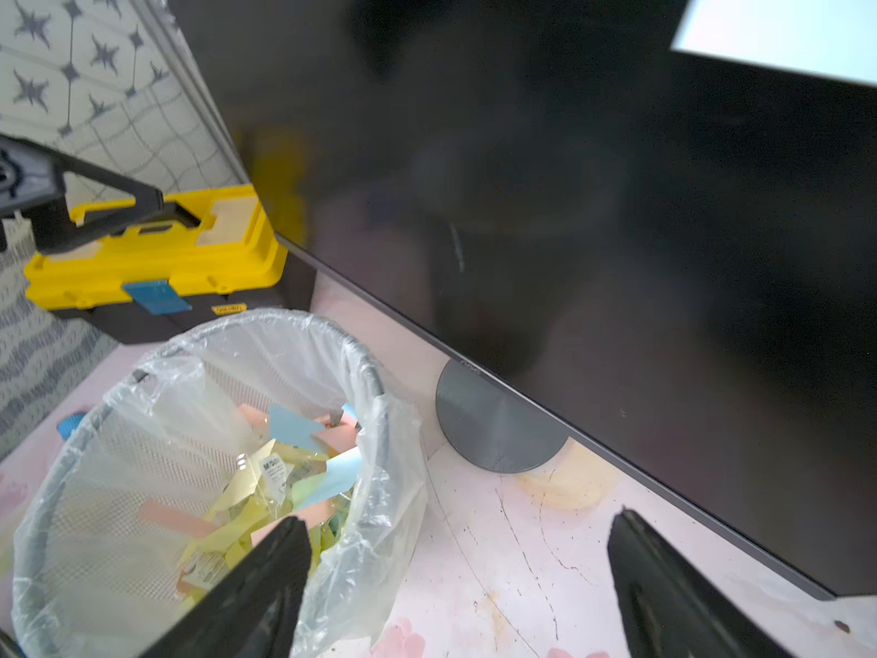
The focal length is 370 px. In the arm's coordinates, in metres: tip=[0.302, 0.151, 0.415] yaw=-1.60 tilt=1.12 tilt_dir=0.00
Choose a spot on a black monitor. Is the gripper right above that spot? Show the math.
Black monitor: at (688, 240)
Where the gripper would land: (478, 605)
Error right in the picture: about 0.101 m
Error up in the picture: about 0.109 m
Picture right, in the arm's axes = (cos(yaw), sin(yaw)) = (cos(-1.60), sin(-1.60)) = (-0.029, -1.000)
Picture up, in the arm's axes = (-sin(yaw), cos(yaw)) = (1.000, -0.029)
Move = error right * picture right + error up * picture up = 0.101 * (-0.029, -1.000) + 0.109 * (1.000, -0.029) = (0.106, -0.104) m
New position = tip + move = (0.302, 0.151) + (0.106, -0.104) = (0.408, 0.047) m
Length of the move = sqrt(0.106^2 + (-0.104)^2) = 0.148 m
Lined up (within 0.02 m)? 0.148 >= 0.02, so no
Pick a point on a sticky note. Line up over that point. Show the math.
Sticky note: at (319, 487)
Where the gripper would land: (478, 605)
Error right in the picture: about -0.135 m
Error up in the picture: about 0.071 m
Picture right, in the arm's axes = (cos(yaw), sin(yaw)) = (cos(-1.60), sin(-1.60)) = (-0.029, -1.000)
Picture up, in the arm's axes = (-sin(yaw), cos(yaw)) = (1.000, -0.029)
Move = error right * picture right + error up * picture up = -0.135 * (-0.029, -1.000) + 0.071 * (1.000, -0.029) = (0.075, 0.133) m
New position = tip + move = (0.302, 0.151) + (0.075, 0.133) = (0.377, 0.284) m
Length of the move = sqrt(0.075^2 + 0.133^2) = 0.153 m
Lined up before moving (within 0.02 m)? 0.153 >= 0.02, so no
